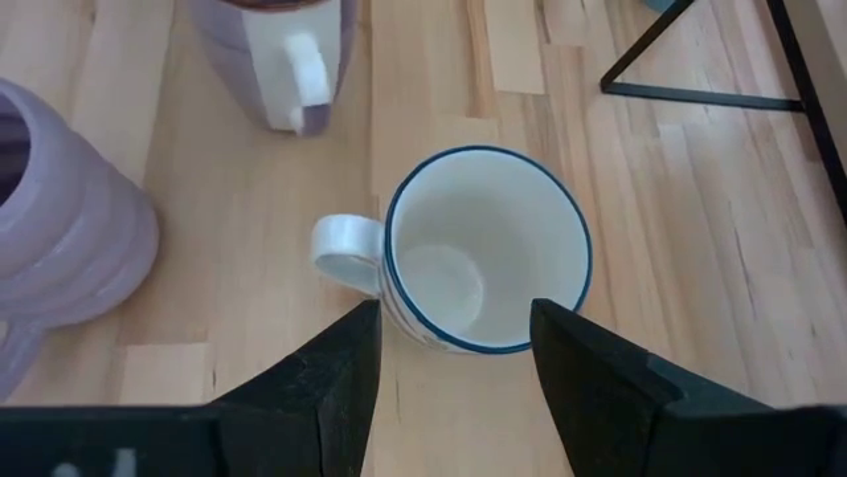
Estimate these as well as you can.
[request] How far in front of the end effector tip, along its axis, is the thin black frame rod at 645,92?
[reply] 27.8 centimetres from the fingertips.
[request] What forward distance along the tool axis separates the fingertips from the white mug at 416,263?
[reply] Approx. 15.5 centimetres.
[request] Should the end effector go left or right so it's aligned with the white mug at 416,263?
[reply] Left for the white mug at 416,263.
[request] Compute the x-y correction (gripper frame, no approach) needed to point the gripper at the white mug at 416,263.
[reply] Go 1.4 centimetres left and 5.3 centimetres down.
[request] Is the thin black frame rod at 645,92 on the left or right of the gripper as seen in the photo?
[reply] My answer: right.
